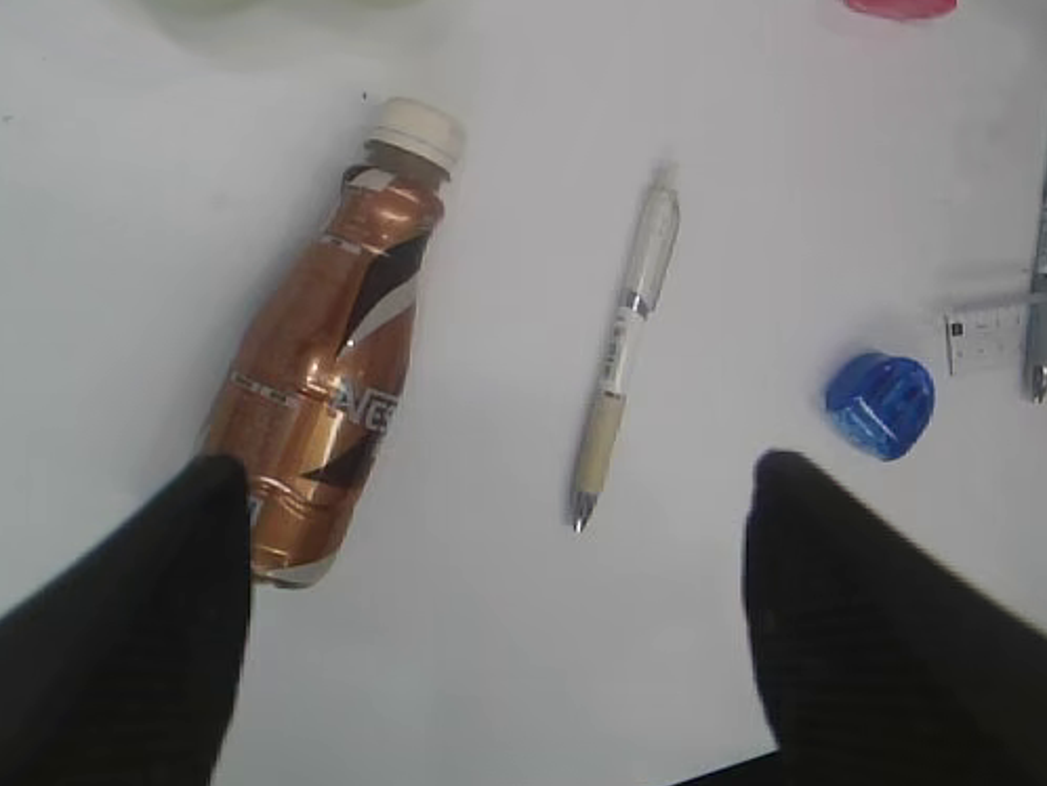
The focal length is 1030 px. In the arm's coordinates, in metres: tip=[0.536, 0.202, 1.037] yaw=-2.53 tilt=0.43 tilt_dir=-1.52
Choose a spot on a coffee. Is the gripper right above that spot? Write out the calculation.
Coffee: pixel (335, 385)
Where the gripper would land: (329, 351)
Gap right in the picture: about 0.002 m
Gap up in the picture: about -0.011 m
Picture right, in the arm's axes = (cos(yaw), sin(yaw)) = (cos(-2.53), sin(-2.53)) = (-0.819, -0.574)
Picture up, in the arm's axes = (-sin(yaw), cos(yaw)) = (0.574, -0.819)
Move = gap right * picture right + gap up * picture up = 0.002 * (-0.819, -0.574) + (-0.011) * (0.574, -0.819) = (-0.008, 0.008) m
Goal = tip + move = (0.536, 0.202) + (-0.008, 0.008) = (0.528, 0.210) m
Distance to move = sqrt((-0.008)^2 + 0.008^2) = 0.011 m
Lined up (within 0.02 m)? 0.011 < 0.02, so yes
